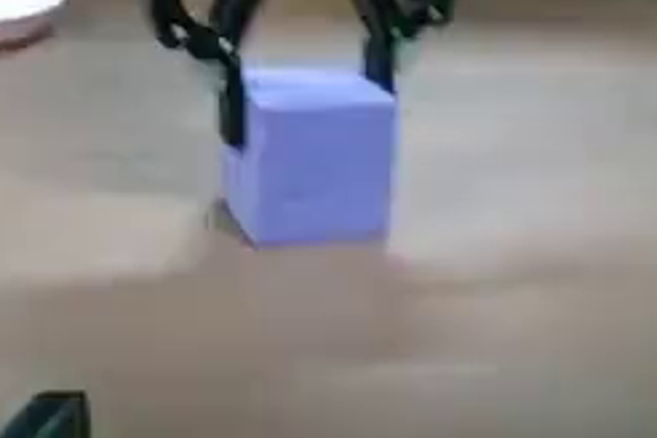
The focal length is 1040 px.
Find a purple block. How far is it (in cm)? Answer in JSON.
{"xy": [311, 156], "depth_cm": 41.6}
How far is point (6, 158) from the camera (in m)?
0.490
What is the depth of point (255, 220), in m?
0.421
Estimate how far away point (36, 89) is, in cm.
58.6
